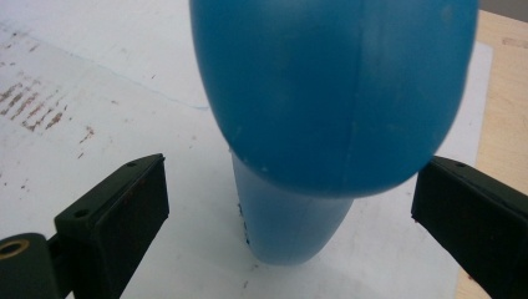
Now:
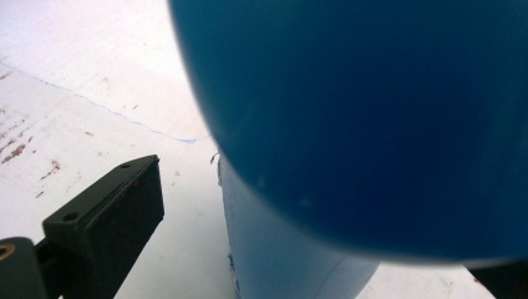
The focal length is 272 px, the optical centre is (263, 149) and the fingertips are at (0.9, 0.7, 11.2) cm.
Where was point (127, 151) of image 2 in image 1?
[149, 118]
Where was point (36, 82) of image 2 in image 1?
[62, 54]
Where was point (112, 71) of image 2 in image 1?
[129, 41]
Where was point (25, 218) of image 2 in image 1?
[72, 175]
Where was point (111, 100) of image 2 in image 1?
[131, 70]
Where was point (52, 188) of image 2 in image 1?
[90, 150]
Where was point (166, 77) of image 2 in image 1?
[179, 46]
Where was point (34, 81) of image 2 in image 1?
[60, 53]
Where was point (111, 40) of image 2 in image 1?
[124, 10]
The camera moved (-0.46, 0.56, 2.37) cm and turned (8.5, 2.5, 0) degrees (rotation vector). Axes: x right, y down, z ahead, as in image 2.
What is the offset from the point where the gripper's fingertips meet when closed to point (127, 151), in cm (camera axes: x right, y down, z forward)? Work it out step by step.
In image 1: (149, 118)
Lens distortion: small
With the camera's turn undone = (149, 118) rotated by (-8.5, -2.5, 0) degrees = (135, 158)
Parallax in x = 135 - 127 = 8 px, too small to triangulate
Depth ≈ 19.6 cm
Right of the camera = (x - centre x) * depth / focal length = (127 - 263) * 19.6 / 272 = -9.8 cm
Down from the camera = (y - centre y) * depth / focal length = (151 - 149) * 19.6 / 272 = 0.1 cm
From the fingertips = (right, down, depth) - fingertips = (-9.8, 0.1, 19.6) - (0.9, 0.7, 11.2) = (-10.7, -0.6, 8.4) cm
Would the fingertips close on that exact spot? no
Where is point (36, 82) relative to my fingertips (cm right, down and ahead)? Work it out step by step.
In image 1: (62, 54)
Lens distortion: small
With the camera's turn undone = (62, 54) rotated by (-8.5, -2.5, 0) degrees = (52, 95)
Parallax in x = 52 - 36 = 16 px
Pixels from centre = 52 - 263 = -211 px
Depth = (focal length * move right - pixels from centre * move ahead) / parallax = (272 * (-0.46) - (-211) * 2.37) / 16 = (-125.12 - (-500.07)) / 16 = 374.95 / 16 = 23.4 cm
Right of the camera ≈ -19.8 cm
Down from the camera ≈ -5.8 cm
From the fingertips = (right, down, depth) - fingertips = (-19.8, -5.8, 23.4) - (0.9, 0.7, 11.2) = (-20.7, -6.5, 12.2) cm
Would the fingertips close on that exact spot? no
